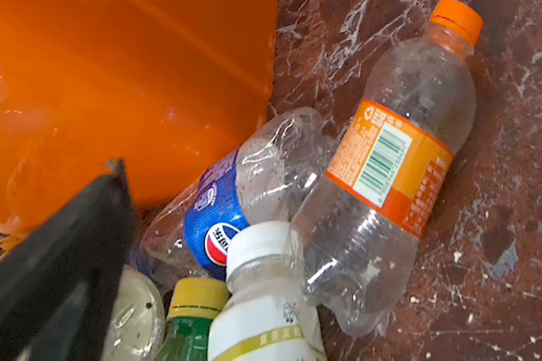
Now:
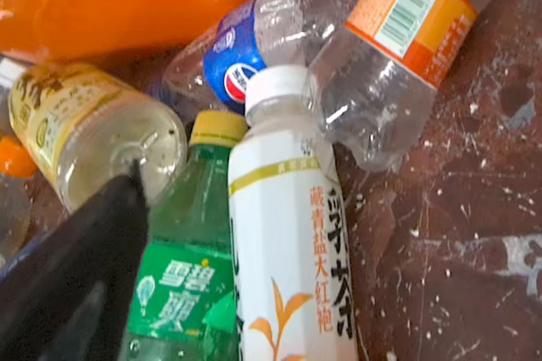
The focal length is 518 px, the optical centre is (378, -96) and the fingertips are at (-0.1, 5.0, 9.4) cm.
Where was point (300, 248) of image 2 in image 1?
out of view
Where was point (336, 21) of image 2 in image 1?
[317, 170]
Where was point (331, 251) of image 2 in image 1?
out of view
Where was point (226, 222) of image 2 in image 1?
out of view
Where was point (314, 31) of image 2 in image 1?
[296, 182]
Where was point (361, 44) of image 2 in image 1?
[341, 195]
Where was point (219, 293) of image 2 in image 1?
out of view
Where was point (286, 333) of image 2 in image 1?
out of view
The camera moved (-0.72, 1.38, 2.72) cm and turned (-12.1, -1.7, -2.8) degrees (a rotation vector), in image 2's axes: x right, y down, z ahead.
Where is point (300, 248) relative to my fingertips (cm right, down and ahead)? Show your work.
Match in image 1: out of view, so can't triangulate
Estimated depth ≈ 22.3 cm
Right of the camera ≈ -3.3 cm
Down from the camera ≈ 13.9 cm
From the fingertips = (right, down, depth) − fingertips = (-3.3, 13.9, 22.3) − (-0.1, 5.0, 9.4) = (-3.2, 8.9, 12.9) cm
If I closed now, would that point be between the fingertips? no
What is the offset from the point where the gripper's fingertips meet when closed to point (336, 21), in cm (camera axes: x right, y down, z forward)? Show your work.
Match in image 1: (317, 170)
Lens distortion: small, but non-square pixels can throw off triangulation
Estimated depth ≈ 29.5 cm
Right of the camera ≈ -2.3 cm
Down from the camera ≈ 6.3 cm
From the fingertips = (right, down, depth) − fingertips = (-2.3, 6.3, 29.5) − (-0.1, 5.0, 9.4) = (-2.2, 1.3, 20.1) cm
If I closed now, would that point be between the fingertips? no
